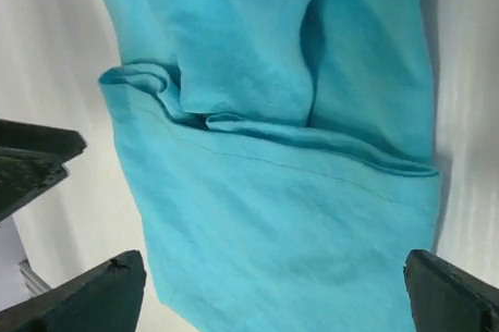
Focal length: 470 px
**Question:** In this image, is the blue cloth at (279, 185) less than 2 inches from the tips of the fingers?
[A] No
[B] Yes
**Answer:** [A]

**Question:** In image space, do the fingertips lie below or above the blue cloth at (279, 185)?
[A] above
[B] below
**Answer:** [B]

